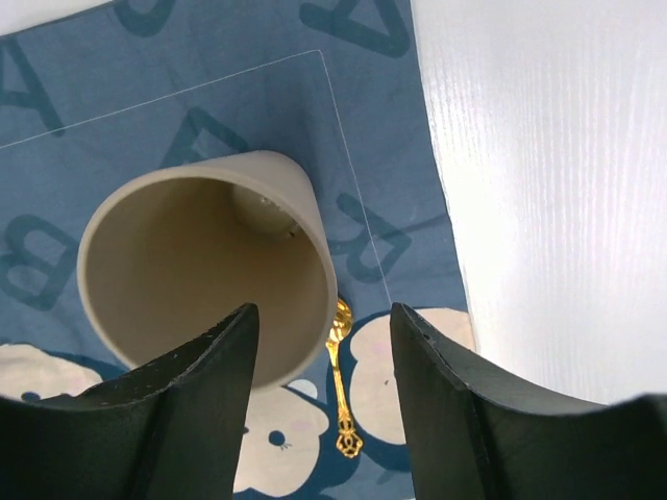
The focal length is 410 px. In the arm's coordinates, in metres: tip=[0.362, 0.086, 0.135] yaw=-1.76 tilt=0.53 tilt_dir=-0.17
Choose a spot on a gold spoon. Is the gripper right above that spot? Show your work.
Gold spoon: pixel (348, 443)
Spot straight below the gripper: (323, 308)
Offset right in the picture ≈ 0.017 m
Offset up in the picture ≈ -0.187 m
Picture right, in the arm's axes = (cos(yaw), sin(yaw)) = (cos(-1.76), sin(-1.76)) = (-0.188, -0.982)
Picture up, in the arm's axes = (-sin(yaw), cos(yaw)) = (0.982, -0.188)
Move = offset right × picture right + offset up × picture up = 0.017 × (-0.188, -0.982) + (-0.187) × (0.982, -0.188) = (-0.187, 0.018) m
New position = tip + move = (0.362, 0.086) + (-0.187, 0.018) = (0.175, 0.104) m
Length of the move = √((-0.187)² + 0.018²) = 0.188 m
Lined up (within 0.02 m)? 0.188 ≥ 0.02, so no
